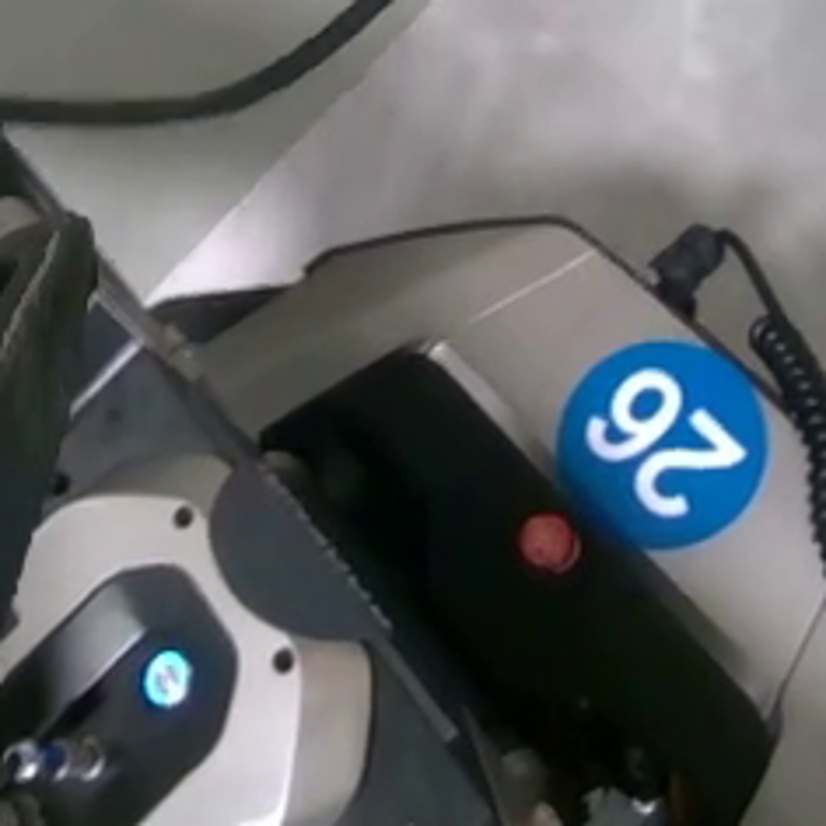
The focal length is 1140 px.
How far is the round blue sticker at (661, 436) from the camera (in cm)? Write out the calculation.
Actual size: about 9.4 cm
Edge pixels: (661, 341), (661, 547)
Size in the image = 547 - 341 = 206 px
Distance from the camera = focal length * actual size / size in the image = 1140 * 9.4 / 206 = 52.0 cm
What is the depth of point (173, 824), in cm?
36.1
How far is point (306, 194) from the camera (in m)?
0.992
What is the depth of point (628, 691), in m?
0.509
